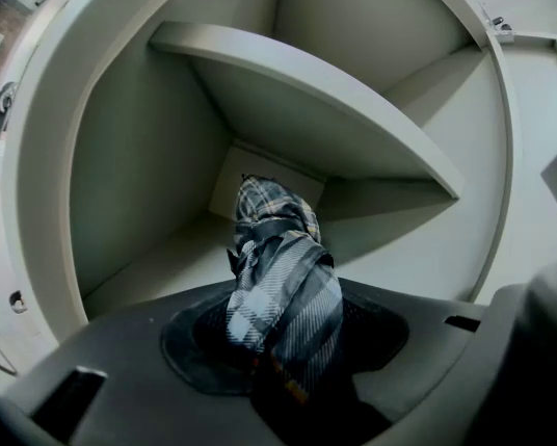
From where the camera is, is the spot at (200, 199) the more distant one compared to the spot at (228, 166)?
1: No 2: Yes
1
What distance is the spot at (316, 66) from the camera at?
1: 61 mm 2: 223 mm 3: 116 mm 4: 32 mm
1
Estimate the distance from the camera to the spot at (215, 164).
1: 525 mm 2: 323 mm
2
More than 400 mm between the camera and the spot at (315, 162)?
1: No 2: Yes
1
